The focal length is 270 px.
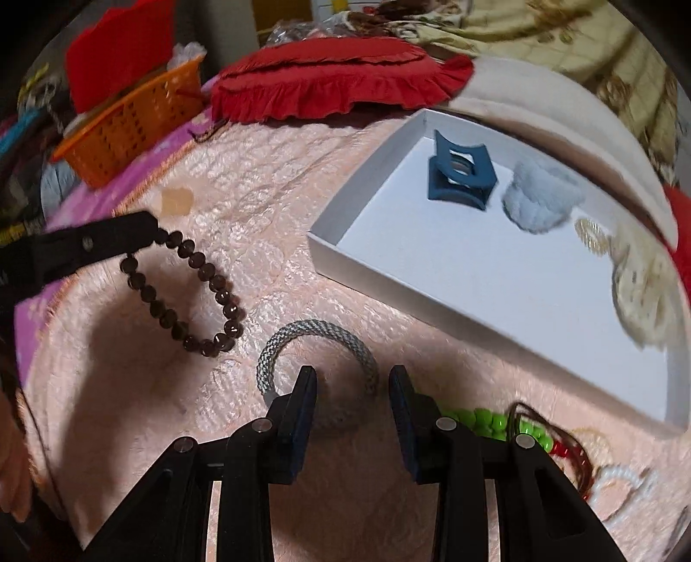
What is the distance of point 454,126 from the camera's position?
0.661 ft

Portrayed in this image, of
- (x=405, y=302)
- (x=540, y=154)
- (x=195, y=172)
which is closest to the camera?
(x=405, y=302)

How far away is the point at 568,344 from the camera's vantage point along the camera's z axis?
12.0 centimetres

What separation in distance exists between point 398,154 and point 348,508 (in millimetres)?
236

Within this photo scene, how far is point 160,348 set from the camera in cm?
13.0

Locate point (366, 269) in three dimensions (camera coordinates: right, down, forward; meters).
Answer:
(0.008, -0.017, 0.118)

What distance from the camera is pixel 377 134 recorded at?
0.206 meters

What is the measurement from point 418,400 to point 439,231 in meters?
0.115

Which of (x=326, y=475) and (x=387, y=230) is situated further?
(x=387, y=230)

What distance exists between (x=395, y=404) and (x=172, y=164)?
0.346 metres

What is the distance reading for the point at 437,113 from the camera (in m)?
0.199

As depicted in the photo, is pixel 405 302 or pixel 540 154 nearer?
pixel 405 302

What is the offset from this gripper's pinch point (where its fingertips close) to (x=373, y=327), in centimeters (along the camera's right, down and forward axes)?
(1.2, -2.6, 0.4)

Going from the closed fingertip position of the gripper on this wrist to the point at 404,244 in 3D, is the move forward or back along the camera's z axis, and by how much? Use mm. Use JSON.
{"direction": "forward", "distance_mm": 27}

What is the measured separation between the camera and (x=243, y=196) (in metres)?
0.188

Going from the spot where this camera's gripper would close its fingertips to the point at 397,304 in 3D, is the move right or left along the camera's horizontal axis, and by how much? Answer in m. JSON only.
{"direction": "right", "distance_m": 0.024}

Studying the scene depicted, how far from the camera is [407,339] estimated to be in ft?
0.425

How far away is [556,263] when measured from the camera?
14.7cm

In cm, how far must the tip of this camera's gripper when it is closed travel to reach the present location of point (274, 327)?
4.7

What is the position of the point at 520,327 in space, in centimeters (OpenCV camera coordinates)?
(9.7, 1.1, 12.8)

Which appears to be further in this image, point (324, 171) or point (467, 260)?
point (324, 171)

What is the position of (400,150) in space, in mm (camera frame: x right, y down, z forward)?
(43, -128, 188)

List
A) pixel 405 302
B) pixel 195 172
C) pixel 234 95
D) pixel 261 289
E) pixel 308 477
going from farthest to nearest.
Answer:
pixel 234 95 > pixel 195 172 > pixel 261 289 > pixel 405 302 > pixel 308 477

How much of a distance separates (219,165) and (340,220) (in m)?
0.172

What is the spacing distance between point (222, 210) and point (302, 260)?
0.091 metres

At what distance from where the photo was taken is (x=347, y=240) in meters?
0.157

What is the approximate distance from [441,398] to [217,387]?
4.37 inches
